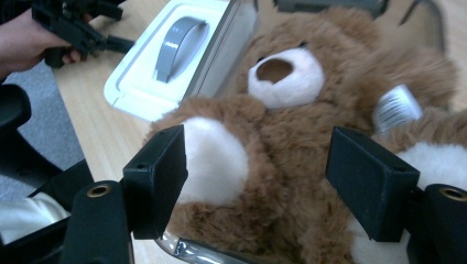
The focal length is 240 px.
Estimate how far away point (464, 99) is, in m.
0.274
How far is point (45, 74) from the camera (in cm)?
141.6
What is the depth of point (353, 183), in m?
0.085
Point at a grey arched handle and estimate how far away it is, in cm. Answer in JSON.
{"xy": [185, 24], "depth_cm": 32.8}
